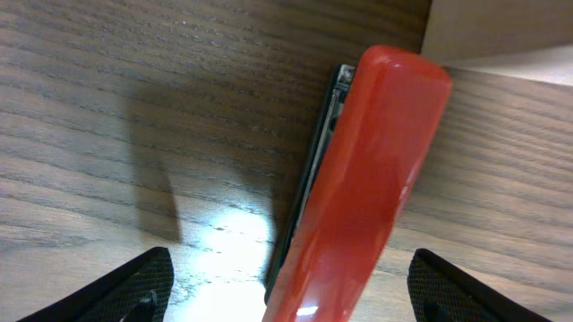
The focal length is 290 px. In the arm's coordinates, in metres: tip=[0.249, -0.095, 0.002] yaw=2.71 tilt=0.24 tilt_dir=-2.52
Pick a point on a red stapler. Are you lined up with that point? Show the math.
Red stapler: pixel (387, 95)
Where the gripper would land: (285, 264)
Error right in the picture ≈ 0.017 m
Error up in the picture ≈ 0.055 m
Picture right, in the arm's axes = (cos(yaw), sin(yaw)) = (cos(2.71), sin(2.71)) = (-0.908, 0.418)
Picture up, in the arm's axes = (-sin(yaw), cos(yaw)) = (-0.418, -0.908)
Move = error right × picture right + error up × picture up = 0.017 × (-0.908, 0.418) + 0.055 × (-0.418, -0.908) = (-0.038, -0.043) m
Goal = tip + move = (0.249, -0.095) + (-0.038, -0.043) = (0.211, -0.138) m
Length of the move = √((-0.038)² + (-0.043)²) = 0.057 m
Lined up (within 0.02 m)? 0.057 ≥ 0.02, so no
